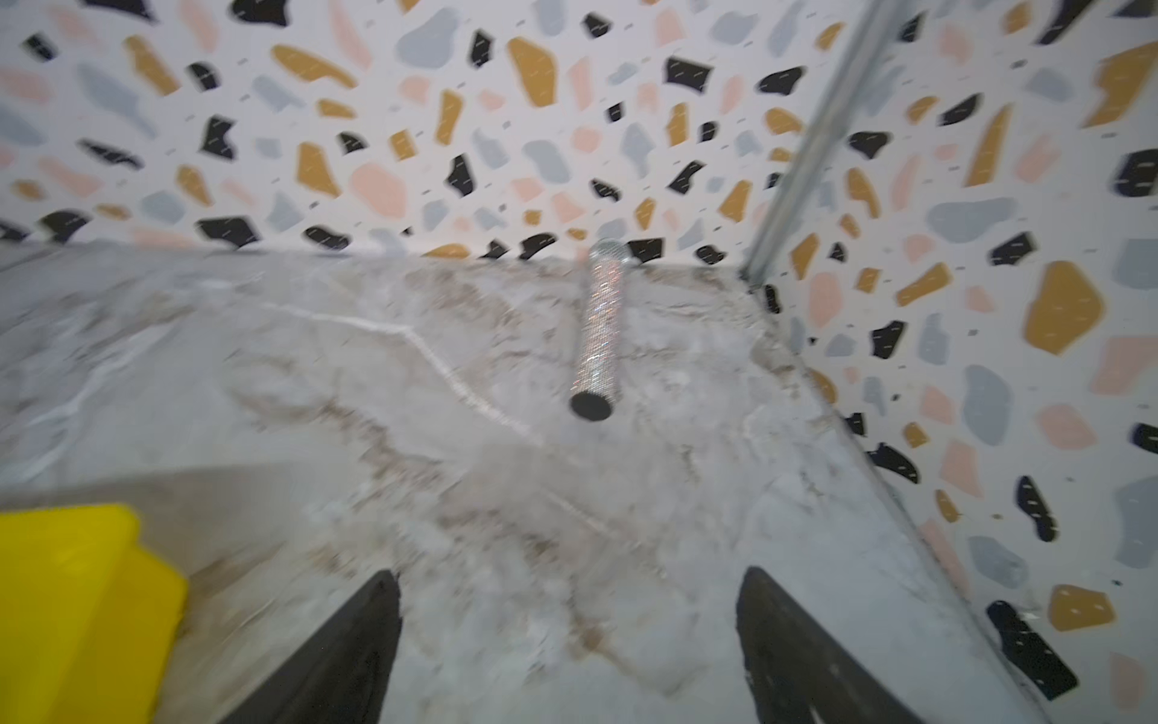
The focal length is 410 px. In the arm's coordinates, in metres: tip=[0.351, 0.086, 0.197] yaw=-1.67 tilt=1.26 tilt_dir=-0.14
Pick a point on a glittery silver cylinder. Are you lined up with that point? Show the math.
Glittery silver cylinder: at (597, 333)
Spot straight below the gripper: (528, 710)
Offset right in the picture ≈ 0.047 m
Offset up in the picture ≈ 0.253 m
Picture right, in the arm's axes = (cos(yaw), sin(yaw)) = (cos(-1.67), sin(-1.67)) = (-0.099, -0.995)
Picture up, in the arm's axes = (-sin(yaw), cos(yaw)) = (0.995, -0.099)
Move = offset right · picture right + offset up · picture up = 0.047 · (-0.099, -0.995) + 0.253 · (0.995, -0.099) = (0.247, -0.072) m
New position = tip + move = (0.351, 0.086) + (0.247, -0.072) = (0.598, 0.014) m
Length of the move = √(0.247² + (-0.072)²) = 0.257 m
Lined up (within 0.02 m)? 0.257 ≥ 0.02, so no
